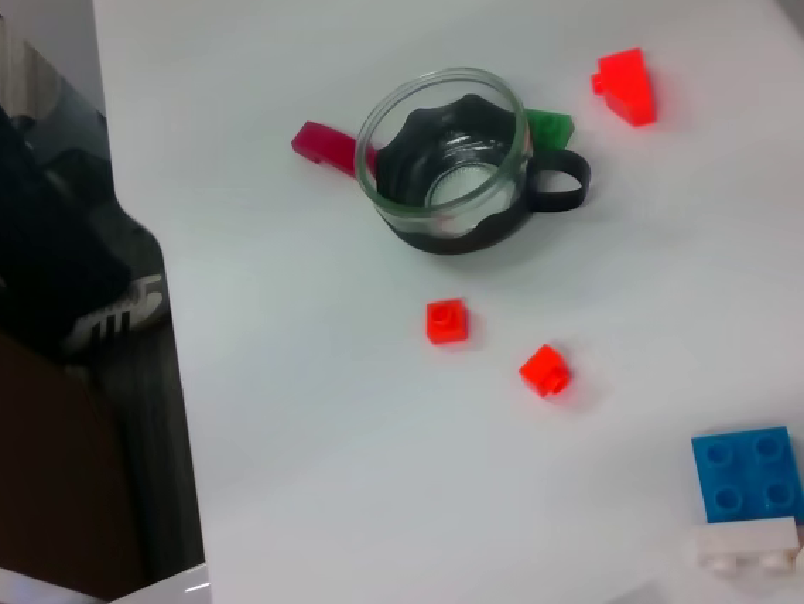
If the blue block seen at (x=745, y=468) slid steadily rightward across the picture while the red block seen at (x=623, y=81) stayed put, would their side-to-side gap shrink at first? Answer: no
To widen the gap between the blue block seen at (x=745, y=468) and the red block seen at (x=623, y=81) by nudging only the red block seen at (x=623, y=81), which side of the red block seen at (x=623, y=81) do you touch, left or right, in the camera's view? Answer: right
